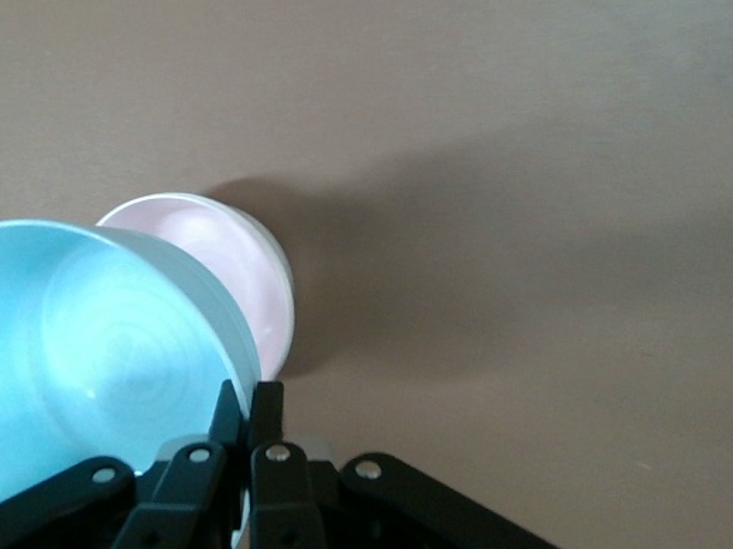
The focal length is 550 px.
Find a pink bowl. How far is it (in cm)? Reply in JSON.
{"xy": [212, 242], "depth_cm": 29.2}
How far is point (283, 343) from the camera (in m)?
0.297
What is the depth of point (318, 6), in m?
0.282
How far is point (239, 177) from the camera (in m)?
0.306
